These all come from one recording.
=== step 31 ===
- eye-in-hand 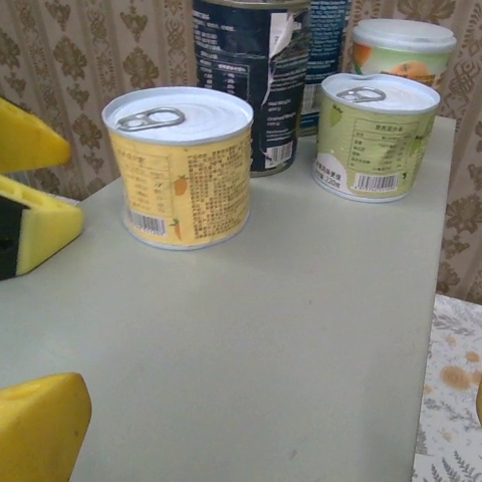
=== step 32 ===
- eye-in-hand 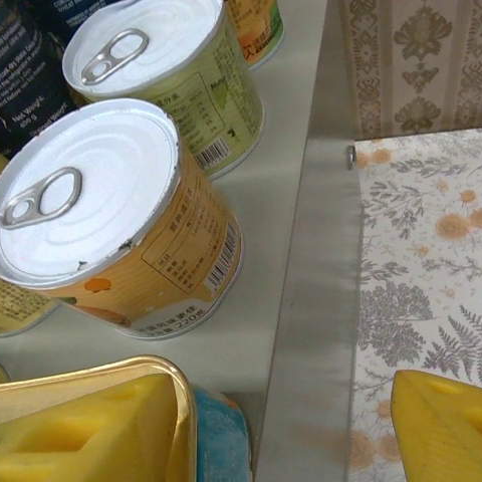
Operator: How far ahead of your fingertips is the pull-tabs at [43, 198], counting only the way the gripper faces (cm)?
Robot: 5.8
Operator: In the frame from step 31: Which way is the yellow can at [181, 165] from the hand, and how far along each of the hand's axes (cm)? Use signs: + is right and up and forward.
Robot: -4.6, +2.6, +11.2
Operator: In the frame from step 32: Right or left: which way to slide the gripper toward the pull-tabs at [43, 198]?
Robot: left
